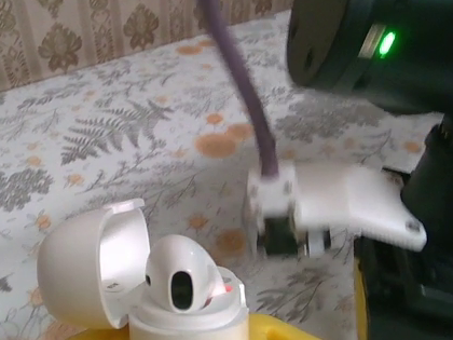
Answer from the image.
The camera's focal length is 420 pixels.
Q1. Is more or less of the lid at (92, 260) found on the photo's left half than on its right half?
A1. More.

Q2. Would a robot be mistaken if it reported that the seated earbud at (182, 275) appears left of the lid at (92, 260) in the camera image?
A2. Yes.

